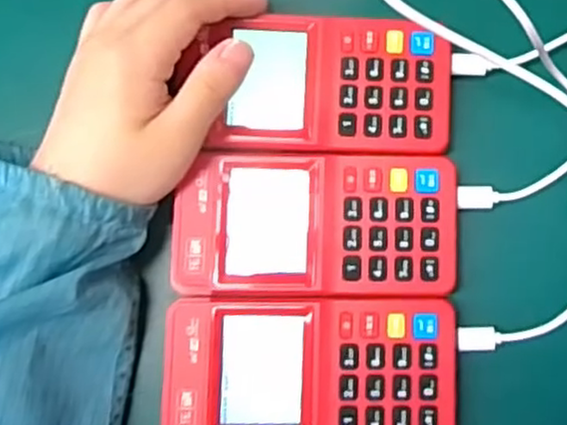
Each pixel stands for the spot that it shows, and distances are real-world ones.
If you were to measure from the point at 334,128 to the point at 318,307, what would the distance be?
3.42 inches

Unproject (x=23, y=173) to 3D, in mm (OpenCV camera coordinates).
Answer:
(-112, -18, 334)

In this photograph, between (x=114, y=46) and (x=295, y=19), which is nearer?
(x=114, y=46)

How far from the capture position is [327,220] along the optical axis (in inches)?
13.26

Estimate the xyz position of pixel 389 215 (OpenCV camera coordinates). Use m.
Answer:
(0.052, 0.002, 0.334)

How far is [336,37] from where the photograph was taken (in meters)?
0.344

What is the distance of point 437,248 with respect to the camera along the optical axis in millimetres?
329

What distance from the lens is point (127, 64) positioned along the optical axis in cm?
31.2

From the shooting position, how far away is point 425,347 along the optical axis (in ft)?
1.069

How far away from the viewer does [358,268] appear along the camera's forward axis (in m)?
0.333

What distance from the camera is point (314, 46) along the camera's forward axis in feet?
1.140

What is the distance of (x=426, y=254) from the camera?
0.329m

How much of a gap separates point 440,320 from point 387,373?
35 millimetres

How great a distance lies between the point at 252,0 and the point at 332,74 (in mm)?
53

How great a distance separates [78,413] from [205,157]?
0.130 meters

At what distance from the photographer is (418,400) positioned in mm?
324

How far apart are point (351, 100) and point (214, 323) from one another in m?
0.125

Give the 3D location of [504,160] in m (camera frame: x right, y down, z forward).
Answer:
(0.112, -0.026, 0.337)

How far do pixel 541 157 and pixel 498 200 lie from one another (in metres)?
0.032
